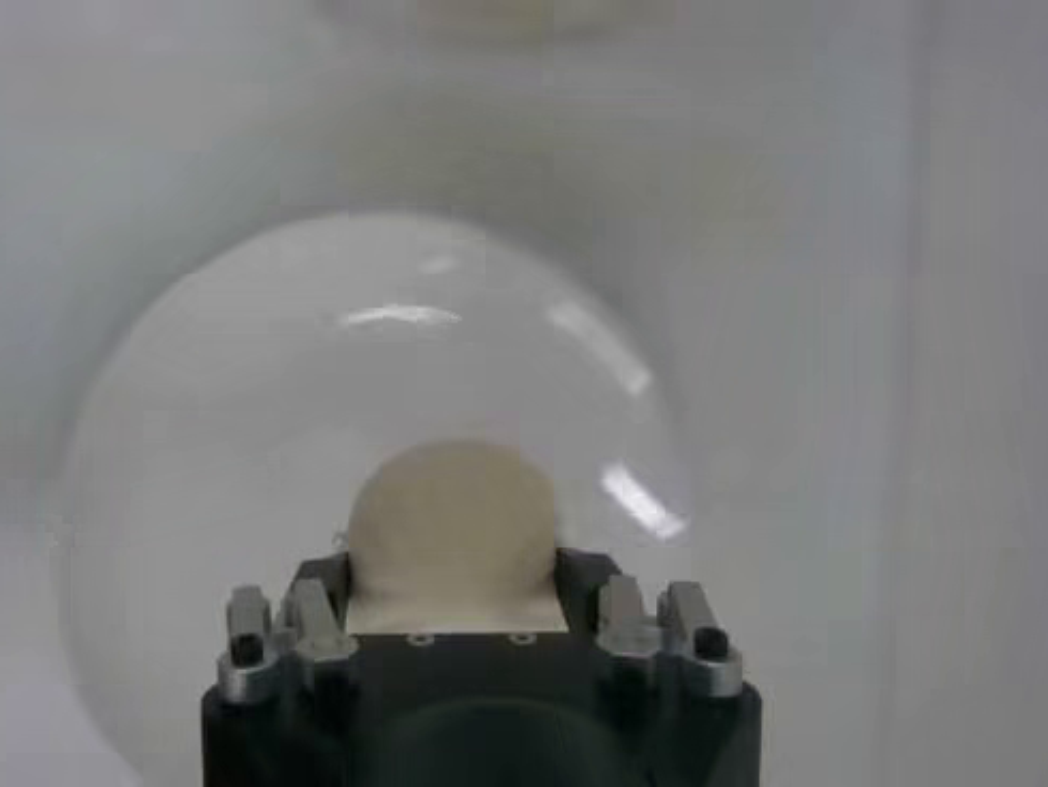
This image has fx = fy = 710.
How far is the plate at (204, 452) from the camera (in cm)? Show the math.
Real size ≈ 29.1 cm
Edges: (63, 578), (630, 342)
Apparent size = √((630 − 63)² + (578 − 342)²) = 614 px
Depth = focal length × real size / apparent size = 710 × 29.1 / 614 = 33.6 cm
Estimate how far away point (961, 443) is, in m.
0.441
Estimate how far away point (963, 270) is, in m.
0.439
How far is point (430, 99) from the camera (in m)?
0.362
